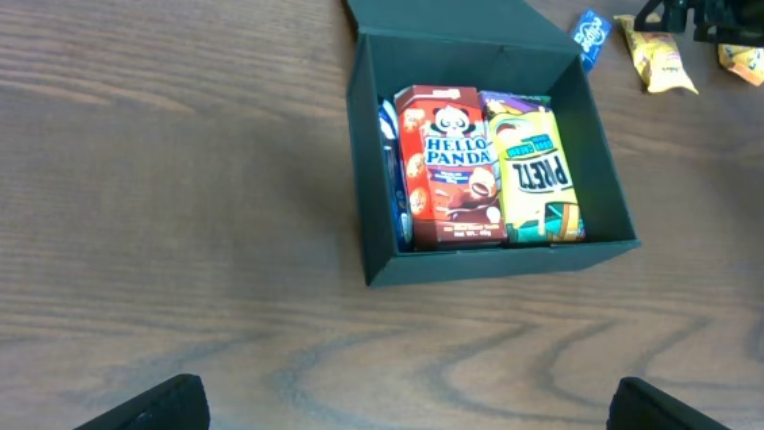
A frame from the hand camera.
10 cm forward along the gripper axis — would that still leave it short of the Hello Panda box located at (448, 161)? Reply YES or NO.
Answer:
YES
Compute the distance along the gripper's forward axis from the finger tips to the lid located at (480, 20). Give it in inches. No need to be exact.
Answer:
approximately 14 in
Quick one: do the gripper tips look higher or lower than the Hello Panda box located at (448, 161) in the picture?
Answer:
lower
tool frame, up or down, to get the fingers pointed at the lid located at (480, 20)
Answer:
up
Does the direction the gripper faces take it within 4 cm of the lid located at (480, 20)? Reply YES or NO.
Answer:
NO
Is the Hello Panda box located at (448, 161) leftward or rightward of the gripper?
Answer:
right
